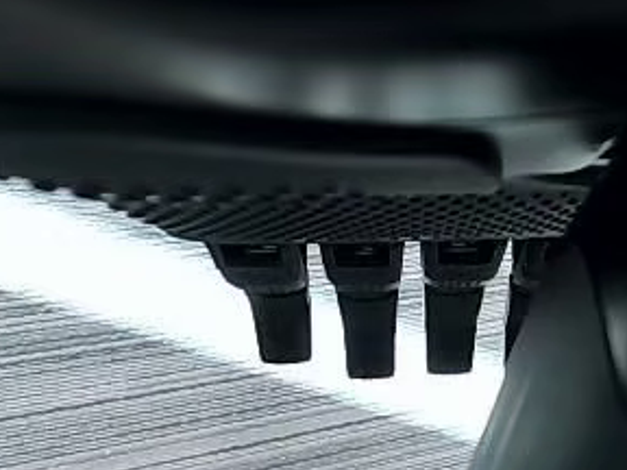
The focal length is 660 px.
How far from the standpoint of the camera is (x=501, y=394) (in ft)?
0.247

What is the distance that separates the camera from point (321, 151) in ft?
0.213

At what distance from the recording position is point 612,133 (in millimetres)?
61

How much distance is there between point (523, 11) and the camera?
51mm

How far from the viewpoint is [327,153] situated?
0.065 metres

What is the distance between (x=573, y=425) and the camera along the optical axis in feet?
0.201

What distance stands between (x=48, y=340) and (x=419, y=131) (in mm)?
587

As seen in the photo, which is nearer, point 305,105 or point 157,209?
point 305,105

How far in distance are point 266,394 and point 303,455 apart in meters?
0.063

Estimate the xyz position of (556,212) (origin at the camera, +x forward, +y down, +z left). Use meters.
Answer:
(0.081, -0.003, -0.031)

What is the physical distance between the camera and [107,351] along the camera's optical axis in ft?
1.939

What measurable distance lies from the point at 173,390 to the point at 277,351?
0.419 meters

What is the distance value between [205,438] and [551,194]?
1.777 ft

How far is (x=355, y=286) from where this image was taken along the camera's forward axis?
153mm

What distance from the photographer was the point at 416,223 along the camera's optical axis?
0.085 m

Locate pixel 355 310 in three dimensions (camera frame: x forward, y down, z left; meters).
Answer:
(0.168, 0.019, -0.011)

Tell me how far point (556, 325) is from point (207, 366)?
21.63 inches

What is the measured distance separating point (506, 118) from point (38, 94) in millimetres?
41

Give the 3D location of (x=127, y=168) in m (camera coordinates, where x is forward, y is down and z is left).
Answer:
(0.069, -0.006, 0.018)

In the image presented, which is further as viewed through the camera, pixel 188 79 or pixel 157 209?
pixel 157 209
